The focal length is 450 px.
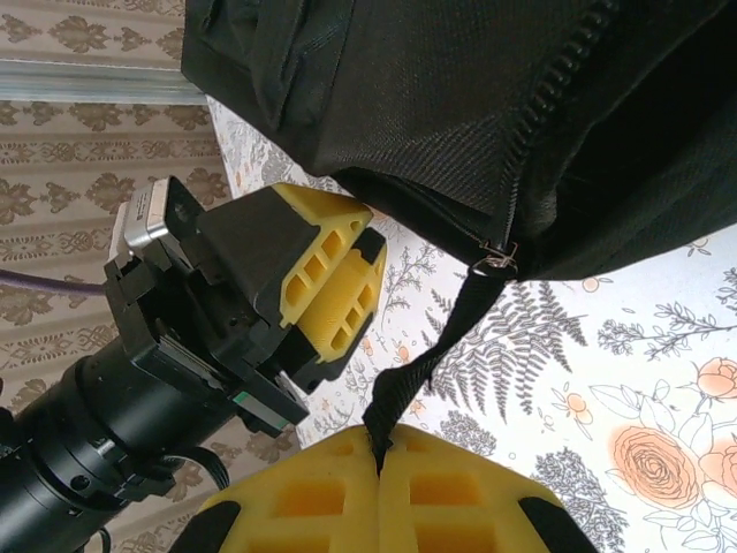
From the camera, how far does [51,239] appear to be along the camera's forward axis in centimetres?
62.3

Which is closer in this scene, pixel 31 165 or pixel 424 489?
pixel 424 489

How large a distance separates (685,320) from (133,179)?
2.422 ft

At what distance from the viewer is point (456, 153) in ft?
0.29

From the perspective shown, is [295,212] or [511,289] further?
[511,289]

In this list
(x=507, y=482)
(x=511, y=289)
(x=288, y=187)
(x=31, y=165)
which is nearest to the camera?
(x=507, y=482)

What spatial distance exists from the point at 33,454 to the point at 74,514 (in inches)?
1.00

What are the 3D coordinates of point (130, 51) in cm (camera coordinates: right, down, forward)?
(-36.7, -34.2, 67.7)

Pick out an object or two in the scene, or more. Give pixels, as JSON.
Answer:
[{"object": "black pull strap", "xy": [443, 339]}, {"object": "zipper slider", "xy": [498, 255]}, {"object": "bag", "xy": [438, 93]}]

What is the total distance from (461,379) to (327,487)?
0.849 ft

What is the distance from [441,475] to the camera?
2.78 inches

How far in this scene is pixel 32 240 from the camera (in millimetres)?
613

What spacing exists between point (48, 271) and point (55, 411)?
22.12 inches

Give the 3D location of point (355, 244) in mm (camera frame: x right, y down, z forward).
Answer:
(-8, -14, 208)

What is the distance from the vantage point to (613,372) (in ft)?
0.72

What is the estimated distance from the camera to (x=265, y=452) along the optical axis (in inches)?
26.78

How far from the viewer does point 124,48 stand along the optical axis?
669 mm

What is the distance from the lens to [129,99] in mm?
720
